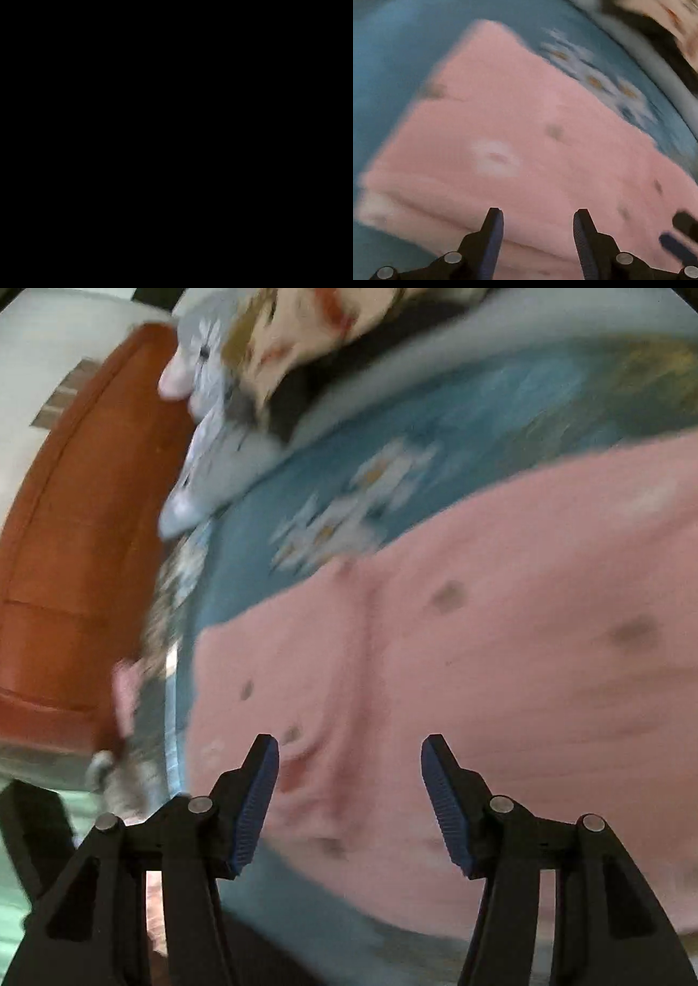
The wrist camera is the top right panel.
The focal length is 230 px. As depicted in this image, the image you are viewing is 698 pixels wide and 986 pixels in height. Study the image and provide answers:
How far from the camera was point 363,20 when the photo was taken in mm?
233

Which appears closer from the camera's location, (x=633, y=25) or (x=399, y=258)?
(x=399, y=258)

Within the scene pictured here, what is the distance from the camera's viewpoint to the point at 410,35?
246 millimetres

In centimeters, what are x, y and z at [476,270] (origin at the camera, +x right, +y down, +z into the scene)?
(-1.8, 4.6, 7.1)

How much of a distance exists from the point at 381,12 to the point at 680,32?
0.47m

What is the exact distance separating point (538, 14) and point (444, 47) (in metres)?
0.17

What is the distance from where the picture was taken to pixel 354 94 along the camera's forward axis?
202 mm

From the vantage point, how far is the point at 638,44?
0.36 meters

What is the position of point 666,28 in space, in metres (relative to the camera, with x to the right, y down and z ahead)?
(0.233, -0.191, 0.305)

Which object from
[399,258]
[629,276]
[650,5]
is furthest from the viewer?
[650,5]

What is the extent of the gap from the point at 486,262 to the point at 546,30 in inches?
13.23

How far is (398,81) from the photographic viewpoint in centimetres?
22.3

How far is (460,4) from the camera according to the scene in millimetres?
291

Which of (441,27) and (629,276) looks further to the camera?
(441,27)

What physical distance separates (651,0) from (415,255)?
0.49 m

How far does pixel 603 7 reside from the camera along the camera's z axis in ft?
1.16

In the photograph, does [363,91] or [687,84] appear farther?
[687,84]

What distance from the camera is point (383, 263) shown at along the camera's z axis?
0.521 ft

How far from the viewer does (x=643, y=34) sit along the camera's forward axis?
34.2cm

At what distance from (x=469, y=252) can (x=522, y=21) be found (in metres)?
0.33

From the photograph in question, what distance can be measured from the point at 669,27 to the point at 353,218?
501mm

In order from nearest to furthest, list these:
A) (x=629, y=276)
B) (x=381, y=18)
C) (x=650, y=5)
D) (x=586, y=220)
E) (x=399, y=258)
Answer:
(x=629, y=276) → (x=586, y=220) → (x=399, y=258) → (x=381, y=18) → (x=650, y=5)

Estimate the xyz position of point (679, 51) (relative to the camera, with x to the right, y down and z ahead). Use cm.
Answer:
(26.3, -15.6, 31.6)
